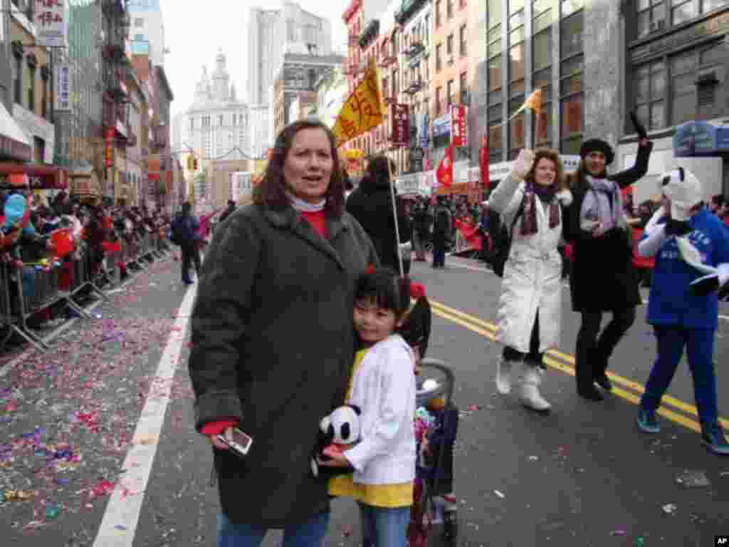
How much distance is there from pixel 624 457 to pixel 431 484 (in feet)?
6.86

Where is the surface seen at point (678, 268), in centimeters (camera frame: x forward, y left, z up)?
(470, -203, 3)

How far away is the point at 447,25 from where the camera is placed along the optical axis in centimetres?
4506

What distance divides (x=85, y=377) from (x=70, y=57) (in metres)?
31.6

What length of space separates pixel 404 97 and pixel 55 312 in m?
46.4

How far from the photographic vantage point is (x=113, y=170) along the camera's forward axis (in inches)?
1767

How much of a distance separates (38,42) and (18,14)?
5.04 feet

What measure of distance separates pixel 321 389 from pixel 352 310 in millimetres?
288

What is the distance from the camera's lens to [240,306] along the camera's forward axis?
2.27 meters

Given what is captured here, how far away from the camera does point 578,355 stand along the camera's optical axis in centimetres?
580

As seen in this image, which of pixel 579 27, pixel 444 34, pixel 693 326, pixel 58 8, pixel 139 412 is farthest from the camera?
pixel 444 34

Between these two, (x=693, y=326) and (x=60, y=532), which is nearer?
(x=60, y=532)

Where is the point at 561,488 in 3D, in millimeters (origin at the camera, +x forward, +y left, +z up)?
(4047, -1098, -1197)

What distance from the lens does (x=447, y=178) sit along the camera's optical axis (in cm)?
2917

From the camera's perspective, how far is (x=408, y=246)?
6.23 m

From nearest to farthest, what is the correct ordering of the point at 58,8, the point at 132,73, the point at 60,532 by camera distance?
the point at 60,532
the point at 58,8
the point at 132,73

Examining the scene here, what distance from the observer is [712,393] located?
4562mm

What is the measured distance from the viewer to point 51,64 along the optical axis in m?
29.1

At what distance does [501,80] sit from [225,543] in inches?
1478

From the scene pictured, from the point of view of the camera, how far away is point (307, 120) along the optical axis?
242cm

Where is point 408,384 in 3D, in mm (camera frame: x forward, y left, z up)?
(2395, -145, -368)

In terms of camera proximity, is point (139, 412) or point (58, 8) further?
point (58, 8)

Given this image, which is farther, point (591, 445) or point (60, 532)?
point (591, 445)
